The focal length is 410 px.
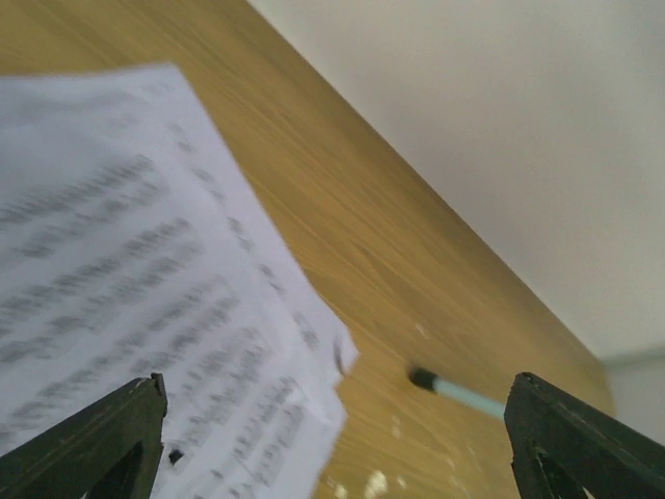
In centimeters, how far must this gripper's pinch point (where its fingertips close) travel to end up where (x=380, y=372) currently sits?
29.6

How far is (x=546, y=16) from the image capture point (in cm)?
44.8

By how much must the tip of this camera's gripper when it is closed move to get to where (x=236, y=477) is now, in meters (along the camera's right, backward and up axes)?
(-0.056, -0.142, -0.097)

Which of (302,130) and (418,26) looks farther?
(418,26)

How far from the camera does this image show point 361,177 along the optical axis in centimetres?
48.6

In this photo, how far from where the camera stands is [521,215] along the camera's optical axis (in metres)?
0.66

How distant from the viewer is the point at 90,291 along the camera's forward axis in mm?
230

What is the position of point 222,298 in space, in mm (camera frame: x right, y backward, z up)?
(-76, -286, -32)

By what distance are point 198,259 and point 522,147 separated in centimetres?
48.7

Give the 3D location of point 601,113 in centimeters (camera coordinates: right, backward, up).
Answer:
(34.6, -51.6, 17.9)

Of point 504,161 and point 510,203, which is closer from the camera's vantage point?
point 504,161

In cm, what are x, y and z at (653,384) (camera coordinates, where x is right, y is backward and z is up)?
(68.0, -85.2, -27.5)

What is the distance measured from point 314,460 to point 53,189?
0.24m

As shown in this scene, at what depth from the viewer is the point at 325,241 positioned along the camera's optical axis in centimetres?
39.6

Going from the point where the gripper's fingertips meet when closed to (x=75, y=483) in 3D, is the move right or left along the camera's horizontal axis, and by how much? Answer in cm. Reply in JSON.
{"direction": "left", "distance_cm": 4.2}

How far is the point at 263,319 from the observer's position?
305mm

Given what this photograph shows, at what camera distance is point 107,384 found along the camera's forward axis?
21.8cm

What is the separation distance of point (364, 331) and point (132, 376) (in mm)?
212

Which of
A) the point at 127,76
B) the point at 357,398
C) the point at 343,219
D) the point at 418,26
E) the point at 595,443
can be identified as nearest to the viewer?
the point at 595,443

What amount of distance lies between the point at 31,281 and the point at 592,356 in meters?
0.99

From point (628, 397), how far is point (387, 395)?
79.2 centimetres

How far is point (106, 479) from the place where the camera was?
0.08 m

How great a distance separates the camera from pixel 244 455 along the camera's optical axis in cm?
24.6

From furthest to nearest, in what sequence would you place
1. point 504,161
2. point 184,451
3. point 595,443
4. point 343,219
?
point 504,161 → point 343,219 → point 184,451 → point 595,443

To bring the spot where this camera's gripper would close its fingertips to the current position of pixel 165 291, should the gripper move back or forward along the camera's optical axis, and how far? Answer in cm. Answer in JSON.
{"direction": "forward", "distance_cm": 16.5}

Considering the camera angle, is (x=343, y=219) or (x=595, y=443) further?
(x=343, y=219)

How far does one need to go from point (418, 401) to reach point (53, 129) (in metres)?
0.37
